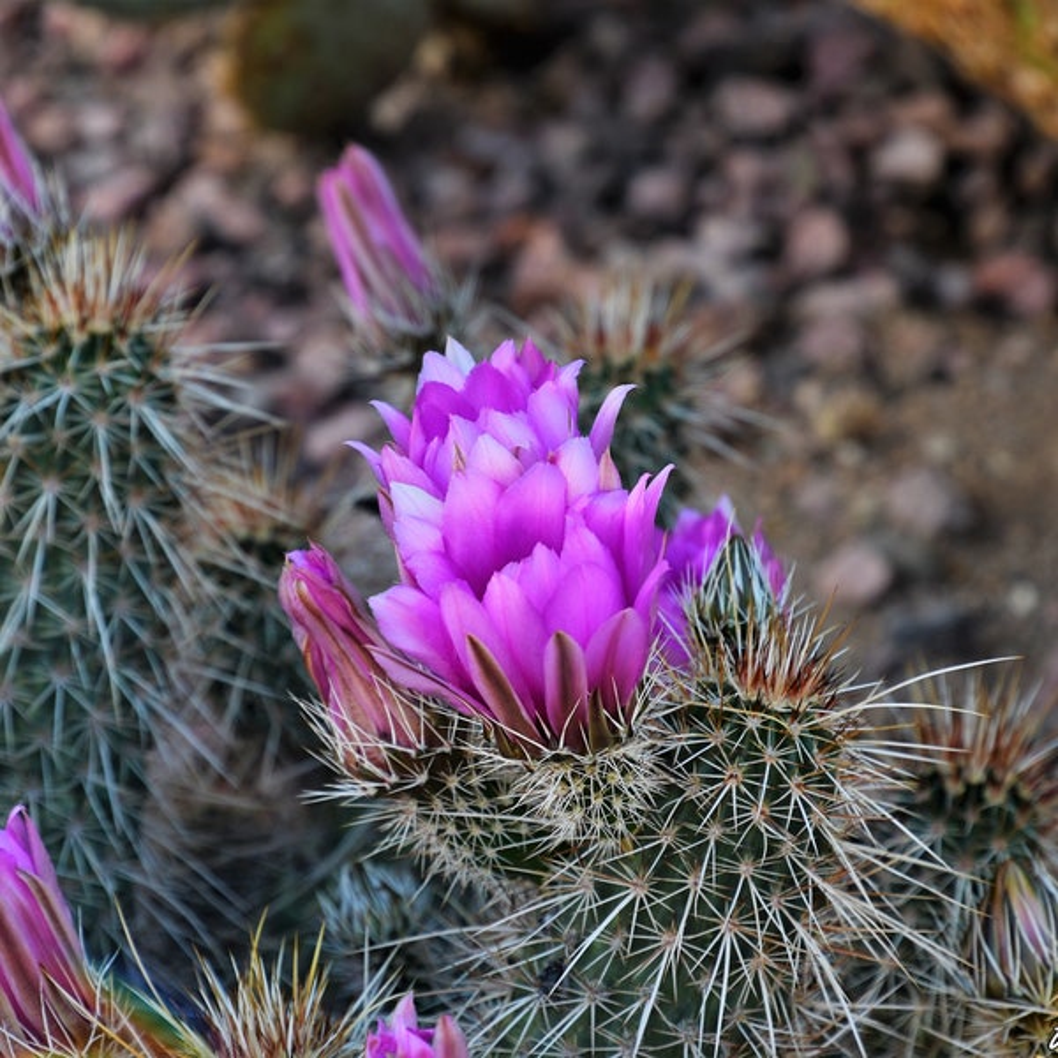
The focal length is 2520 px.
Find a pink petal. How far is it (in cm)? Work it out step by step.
Location: (565, 688)
Edges: (561, 632), (572, 748)
Size in pixels = √((572 − 561)² + (748 − 632)²) = 117 px
Actual size ≈ 2.4 cm
Depth = focal length × actual size ÷ size in pixels = 2520 × 2.4 ÷ 117 = 51.7 cm
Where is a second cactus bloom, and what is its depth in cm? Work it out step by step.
Location: (376, 247)
Edges: (342, 156), (409, 330)
Size in pixels = √((409 − 342)² + (330 − 156)²) = 186 px
Actual size ≈ 5.1 cm
Depth = focal length × actual size ÷ size in pixels = 2520 × 5.1 ÷ 186 = 69.1 cm
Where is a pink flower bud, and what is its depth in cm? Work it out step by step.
Location: (346, 656)
Edges: (295, 552), (381, 762)
Size in pixels = √((381 − 295)² + (762 − 552)²) = 227 px
Actual size ≈ 4.9 cm
Depth = focal length × actual size ÷ size in pixels = 2520 × 4.9 ÷ 227 = 54.4 cm
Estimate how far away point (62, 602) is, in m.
0.681
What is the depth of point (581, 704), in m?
0.518
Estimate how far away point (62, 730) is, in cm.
69.2
